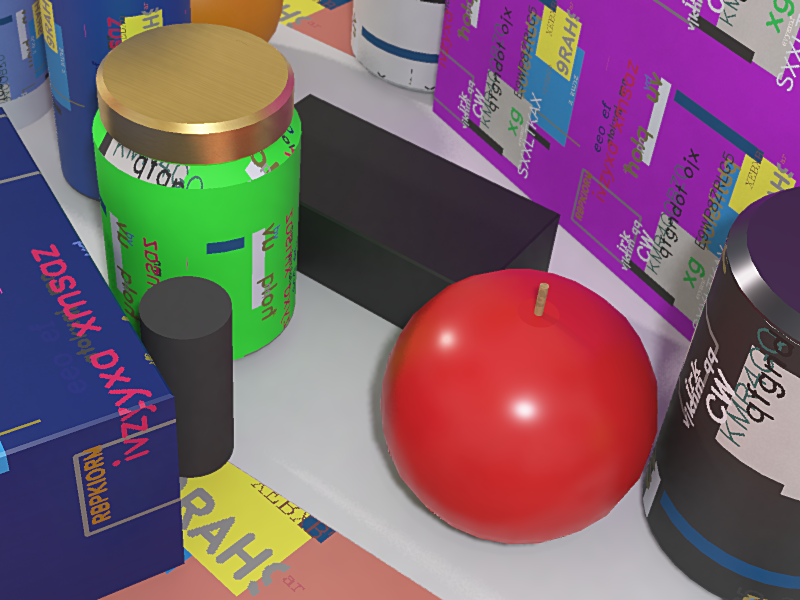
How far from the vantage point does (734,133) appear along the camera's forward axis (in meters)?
0.394

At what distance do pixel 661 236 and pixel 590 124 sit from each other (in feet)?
0.164

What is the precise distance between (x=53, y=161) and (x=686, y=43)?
25.4 cm

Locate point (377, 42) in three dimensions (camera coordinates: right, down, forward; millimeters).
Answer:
(-10, -114, 542)

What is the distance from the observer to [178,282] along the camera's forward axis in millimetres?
359

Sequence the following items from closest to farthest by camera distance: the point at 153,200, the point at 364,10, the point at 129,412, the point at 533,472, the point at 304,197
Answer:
the point at 129,412
the point at 533,472
the point at 153,200
the point at 304,197
the point at 364,10

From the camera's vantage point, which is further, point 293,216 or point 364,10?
point 364,10

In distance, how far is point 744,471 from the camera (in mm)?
330

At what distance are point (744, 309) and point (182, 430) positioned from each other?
0.550 feet

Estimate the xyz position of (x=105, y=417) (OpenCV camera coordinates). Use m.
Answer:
(-0.073, 0.029, 0.302)

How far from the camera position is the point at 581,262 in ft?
1.561

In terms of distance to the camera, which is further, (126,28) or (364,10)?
(364,10)

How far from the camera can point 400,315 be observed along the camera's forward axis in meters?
0.435

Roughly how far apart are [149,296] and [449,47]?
213 millimetres

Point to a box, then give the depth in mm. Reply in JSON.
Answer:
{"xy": [402, 217], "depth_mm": 433}

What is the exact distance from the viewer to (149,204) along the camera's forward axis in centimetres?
36.7

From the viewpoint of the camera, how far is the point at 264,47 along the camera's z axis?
383 mm

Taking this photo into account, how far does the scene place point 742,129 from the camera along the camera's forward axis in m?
0.390
